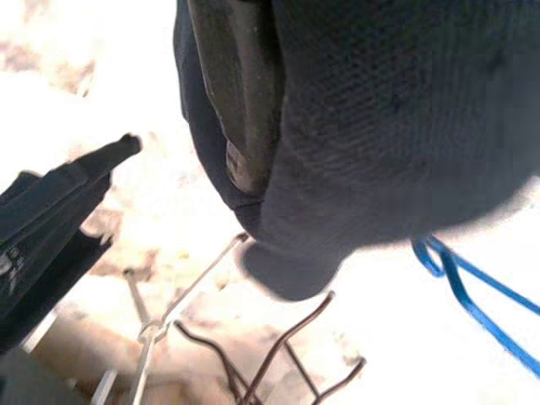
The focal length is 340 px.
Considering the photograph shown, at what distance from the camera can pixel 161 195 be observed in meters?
0.991

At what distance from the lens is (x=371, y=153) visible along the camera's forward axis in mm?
81

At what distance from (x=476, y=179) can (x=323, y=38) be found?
0.052 meters

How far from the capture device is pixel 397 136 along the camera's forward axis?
0.247 ft

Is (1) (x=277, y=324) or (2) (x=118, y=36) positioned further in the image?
(1) (x=277, y=324)

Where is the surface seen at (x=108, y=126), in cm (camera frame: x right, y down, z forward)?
(-42.3, -21.8, 88.9)

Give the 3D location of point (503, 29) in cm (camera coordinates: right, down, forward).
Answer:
(4.1, -3.1, 5.7)

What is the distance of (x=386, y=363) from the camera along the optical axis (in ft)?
4.403

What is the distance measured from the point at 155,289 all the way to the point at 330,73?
4.118 feet

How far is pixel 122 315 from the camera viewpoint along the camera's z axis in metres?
1.311

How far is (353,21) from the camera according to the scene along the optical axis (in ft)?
0.210

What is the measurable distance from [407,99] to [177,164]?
91.4 centimetres

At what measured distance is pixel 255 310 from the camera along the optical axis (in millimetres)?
1222

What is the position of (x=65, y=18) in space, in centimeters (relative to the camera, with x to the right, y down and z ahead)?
(-45.7, -43.0, 75.4)

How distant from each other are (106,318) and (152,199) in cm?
64.1

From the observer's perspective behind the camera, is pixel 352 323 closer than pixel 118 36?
No

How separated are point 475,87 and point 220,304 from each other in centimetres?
123.3

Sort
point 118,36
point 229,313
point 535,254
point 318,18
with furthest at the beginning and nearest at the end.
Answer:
point 229,313 → point 535,254 → point 118,36 → point 318,18

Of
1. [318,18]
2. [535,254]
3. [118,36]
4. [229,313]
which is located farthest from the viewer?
[229,313]

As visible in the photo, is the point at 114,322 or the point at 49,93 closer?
the point at 49,93

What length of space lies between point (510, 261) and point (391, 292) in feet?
1.202

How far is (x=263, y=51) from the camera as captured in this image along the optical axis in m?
0.087

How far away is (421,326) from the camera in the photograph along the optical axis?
3.972 ft
